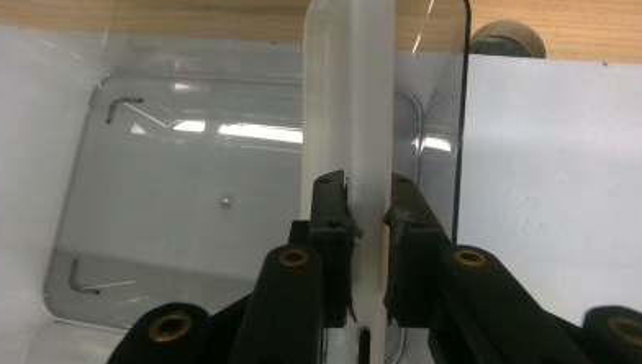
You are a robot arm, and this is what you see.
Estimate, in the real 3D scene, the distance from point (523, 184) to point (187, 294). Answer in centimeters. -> About 21 centimeters
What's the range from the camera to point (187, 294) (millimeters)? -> About 213 millimeters
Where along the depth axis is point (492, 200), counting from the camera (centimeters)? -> About 20 centimeters
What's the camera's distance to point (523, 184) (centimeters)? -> About 20 centimeters
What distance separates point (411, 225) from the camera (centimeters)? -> About 8 centimeters
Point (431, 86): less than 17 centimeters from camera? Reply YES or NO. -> NO
